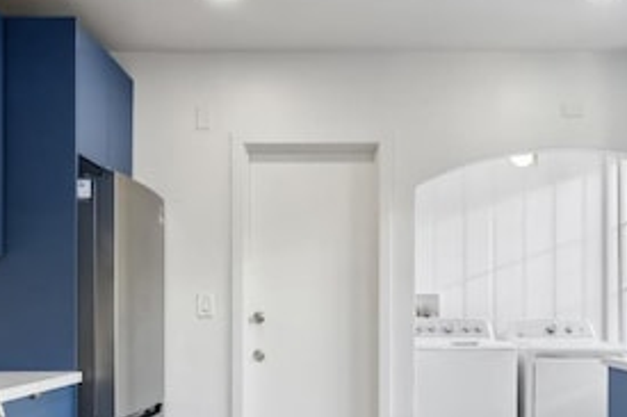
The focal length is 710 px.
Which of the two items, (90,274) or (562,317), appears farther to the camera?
(562,317)

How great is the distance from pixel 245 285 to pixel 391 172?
98 centimetres

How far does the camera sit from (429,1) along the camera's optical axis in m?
3.23

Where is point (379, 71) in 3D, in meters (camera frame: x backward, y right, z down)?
(-3.88, 0.36, -0.71)

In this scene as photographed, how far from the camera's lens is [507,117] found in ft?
12.6

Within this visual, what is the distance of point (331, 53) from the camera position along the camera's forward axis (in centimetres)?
389

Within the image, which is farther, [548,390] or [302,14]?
[548,390]

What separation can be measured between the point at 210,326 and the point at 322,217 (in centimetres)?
84

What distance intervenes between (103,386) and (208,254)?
1.01 m

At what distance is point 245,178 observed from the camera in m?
3.81

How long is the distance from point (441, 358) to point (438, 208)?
1527 millimetres

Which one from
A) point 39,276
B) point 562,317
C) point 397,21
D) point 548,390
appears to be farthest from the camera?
point 562,317

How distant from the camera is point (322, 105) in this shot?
152 inches

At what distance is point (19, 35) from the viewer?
309cm

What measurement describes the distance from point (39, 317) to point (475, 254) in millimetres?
3514

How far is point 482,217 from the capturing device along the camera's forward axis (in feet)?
18.1

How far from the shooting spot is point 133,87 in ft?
12.8

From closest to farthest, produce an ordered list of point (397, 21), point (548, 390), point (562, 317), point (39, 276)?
point (39, 276) < point (397, 21) < point (548, 390) < point (562, 317)

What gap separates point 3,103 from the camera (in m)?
3.04

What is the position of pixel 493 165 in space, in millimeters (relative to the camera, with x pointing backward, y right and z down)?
(-5545, 1399, -321)

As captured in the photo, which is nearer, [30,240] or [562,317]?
[30,240]

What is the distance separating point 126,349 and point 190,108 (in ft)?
4.59

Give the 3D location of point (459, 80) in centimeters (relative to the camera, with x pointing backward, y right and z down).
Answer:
(-386, 78, -66)
